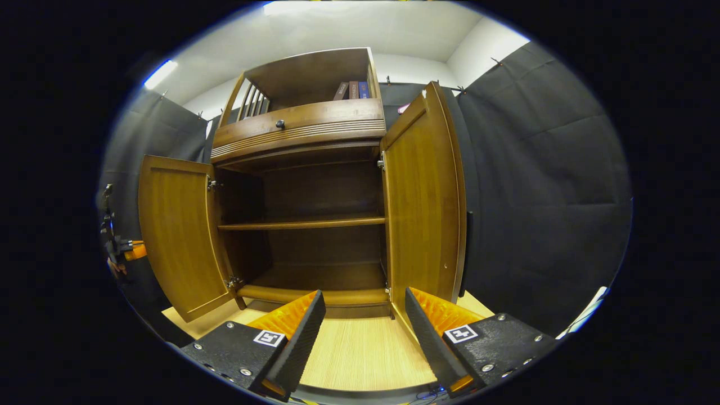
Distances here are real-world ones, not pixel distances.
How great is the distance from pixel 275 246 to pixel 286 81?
0.991 meters

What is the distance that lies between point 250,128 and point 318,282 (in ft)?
2.204

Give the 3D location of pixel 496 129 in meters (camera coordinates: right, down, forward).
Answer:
(0.820, -0.533, 0.762)

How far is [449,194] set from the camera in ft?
0.617

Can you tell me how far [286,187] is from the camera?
799 mm

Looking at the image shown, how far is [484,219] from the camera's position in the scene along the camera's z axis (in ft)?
3.077

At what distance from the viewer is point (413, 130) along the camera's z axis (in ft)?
0.845

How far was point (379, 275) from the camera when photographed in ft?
2.165

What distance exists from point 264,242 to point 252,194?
0.272m

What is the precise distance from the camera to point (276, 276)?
0.665 meters

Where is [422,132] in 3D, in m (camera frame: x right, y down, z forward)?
(0.088, -0.122, 0.229)

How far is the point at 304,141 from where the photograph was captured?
0.455 m

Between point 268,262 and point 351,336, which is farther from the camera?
point 268,262

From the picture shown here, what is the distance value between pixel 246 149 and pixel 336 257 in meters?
0.646

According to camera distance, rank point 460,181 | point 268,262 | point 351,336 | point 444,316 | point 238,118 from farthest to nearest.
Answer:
point 268,262 → point 238,118 → point 351,336 → point 460,181 → point 444,316

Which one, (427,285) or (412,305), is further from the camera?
(427,285)

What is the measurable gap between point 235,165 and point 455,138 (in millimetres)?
637

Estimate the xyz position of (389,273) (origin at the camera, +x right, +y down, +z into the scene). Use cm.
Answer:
(7.8, 21.0, 46.5)

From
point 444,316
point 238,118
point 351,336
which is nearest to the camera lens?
point 444,316

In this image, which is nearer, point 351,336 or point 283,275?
point 351,336

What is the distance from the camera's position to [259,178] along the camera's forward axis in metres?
0.769

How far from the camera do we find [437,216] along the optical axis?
22.0 centimetres

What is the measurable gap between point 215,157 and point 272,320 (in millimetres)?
627
